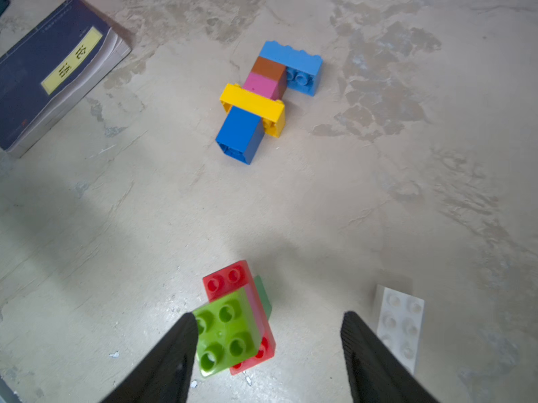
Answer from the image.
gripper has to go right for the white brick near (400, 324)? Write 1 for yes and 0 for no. 1
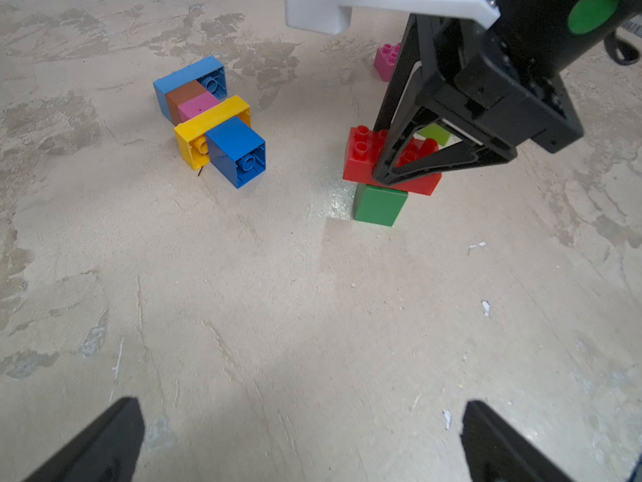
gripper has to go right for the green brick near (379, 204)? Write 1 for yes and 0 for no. 1
